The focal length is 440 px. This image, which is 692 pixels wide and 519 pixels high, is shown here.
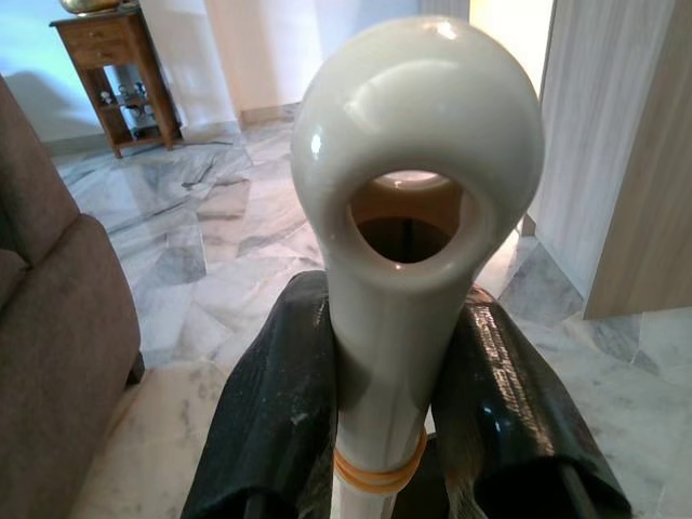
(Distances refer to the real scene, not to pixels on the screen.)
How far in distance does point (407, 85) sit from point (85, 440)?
0.93 meters

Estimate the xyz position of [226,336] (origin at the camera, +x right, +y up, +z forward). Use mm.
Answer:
(-323, -205, 1142)

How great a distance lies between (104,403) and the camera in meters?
0.84

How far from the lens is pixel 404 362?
70mm

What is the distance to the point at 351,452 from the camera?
0.319 feet

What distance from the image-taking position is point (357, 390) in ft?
0.26

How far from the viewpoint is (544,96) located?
1.10 meters

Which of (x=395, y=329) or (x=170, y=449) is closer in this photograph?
(x=395, y=329)

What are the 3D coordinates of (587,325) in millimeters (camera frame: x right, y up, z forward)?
(550, -159, 1025)

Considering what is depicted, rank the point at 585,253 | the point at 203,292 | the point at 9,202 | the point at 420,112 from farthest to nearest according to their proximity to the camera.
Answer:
the point at 203,292
the point at 585,253
the point at 9,202
the point at 420,112

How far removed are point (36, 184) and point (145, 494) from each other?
61.0cm

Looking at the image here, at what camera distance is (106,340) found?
2.799 feet

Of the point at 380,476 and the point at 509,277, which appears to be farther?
the point at 509,277

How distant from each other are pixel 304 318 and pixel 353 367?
0.01 meters

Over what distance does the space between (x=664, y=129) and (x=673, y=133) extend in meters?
0.02

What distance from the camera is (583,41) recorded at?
0.92m

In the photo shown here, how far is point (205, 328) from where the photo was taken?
1178mm
